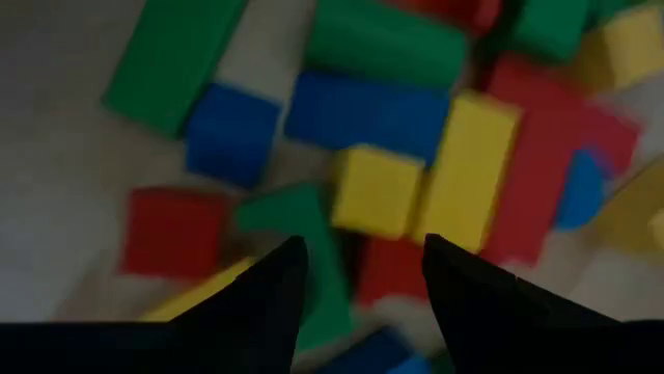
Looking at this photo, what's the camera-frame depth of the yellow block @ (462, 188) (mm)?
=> 138mm or so.
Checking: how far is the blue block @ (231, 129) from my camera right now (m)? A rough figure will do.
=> Depth: 0.14m.
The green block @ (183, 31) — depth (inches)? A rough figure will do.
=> The camera is 5in from the green block @ (183, 31).
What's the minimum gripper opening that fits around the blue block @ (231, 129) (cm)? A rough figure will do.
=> Around 3cm, I'd say.
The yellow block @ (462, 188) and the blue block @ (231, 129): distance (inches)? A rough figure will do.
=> My estimate is 4in.
